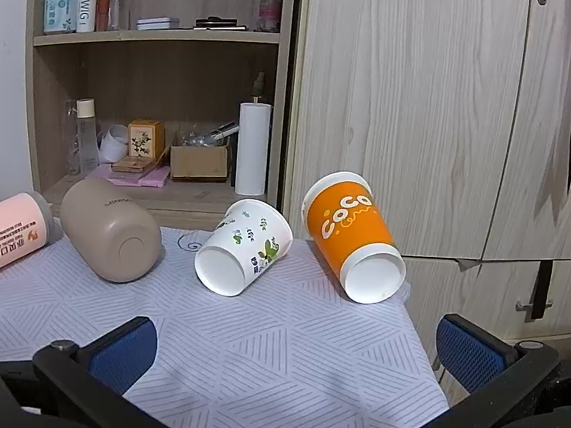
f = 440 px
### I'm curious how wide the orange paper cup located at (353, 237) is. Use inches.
2.7 inches

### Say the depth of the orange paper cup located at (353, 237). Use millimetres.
390 millimetres

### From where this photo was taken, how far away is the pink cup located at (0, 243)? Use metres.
0.344 metres

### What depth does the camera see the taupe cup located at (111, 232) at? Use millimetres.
346 millimetres

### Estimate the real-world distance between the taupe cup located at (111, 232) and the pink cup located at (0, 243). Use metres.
0.124 metres

